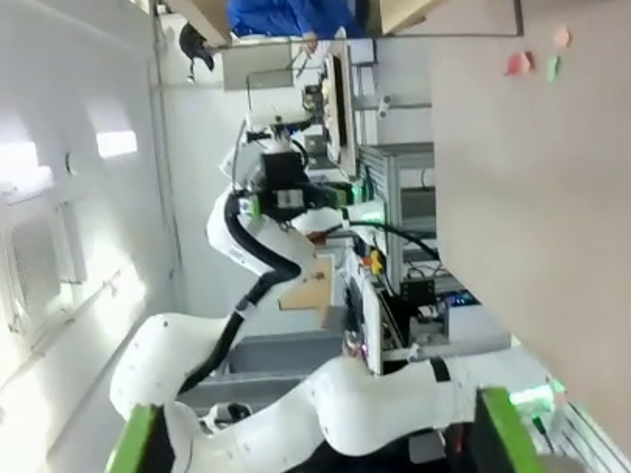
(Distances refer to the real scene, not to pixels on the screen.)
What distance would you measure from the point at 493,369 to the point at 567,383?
0.34 m

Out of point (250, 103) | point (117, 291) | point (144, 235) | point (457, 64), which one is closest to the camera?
point (457, 64)

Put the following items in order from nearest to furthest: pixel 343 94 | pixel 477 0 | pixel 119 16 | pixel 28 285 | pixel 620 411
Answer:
pixel 620 411
pixel 477 0
pixel 343 94
pixel 28 285
pixel 119 16

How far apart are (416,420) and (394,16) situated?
0.60m

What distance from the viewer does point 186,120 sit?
5.61 meters

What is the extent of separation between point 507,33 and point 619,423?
45.3 cm

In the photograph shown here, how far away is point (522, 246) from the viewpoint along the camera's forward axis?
2.138 ft

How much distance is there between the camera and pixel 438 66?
3.034ft

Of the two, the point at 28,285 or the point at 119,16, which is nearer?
the point at 28,285

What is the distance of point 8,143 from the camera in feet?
8.73

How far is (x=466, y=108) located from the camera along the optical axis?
809 millimetres

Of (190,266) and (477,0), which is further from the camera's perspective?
(190,266)

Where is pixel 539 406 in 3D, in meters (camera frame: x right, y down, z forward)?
(0.365, 0.273, 0.829)

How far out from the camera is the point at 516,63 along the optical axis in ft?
1.99

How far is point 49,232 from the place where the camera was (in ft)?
10.17

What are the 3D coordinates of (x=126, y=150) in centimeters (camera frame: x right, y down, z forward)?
(-164.3, -76.5, 467.5)

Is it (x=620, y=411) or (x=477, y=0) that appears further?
(x=477, y=0)

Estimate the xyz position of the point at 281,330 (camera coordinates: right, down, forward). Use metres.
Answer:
(-0.377, 1.045, 6.141)

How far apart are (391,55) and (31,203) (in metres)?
2.46

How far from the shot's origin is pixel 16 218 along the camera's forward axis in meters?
2.71

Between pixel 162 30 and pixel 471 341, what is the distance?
15.118 feet

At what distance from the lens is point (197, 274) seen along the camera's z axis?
5.99 metres

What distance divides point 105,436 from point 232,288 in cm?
270.8
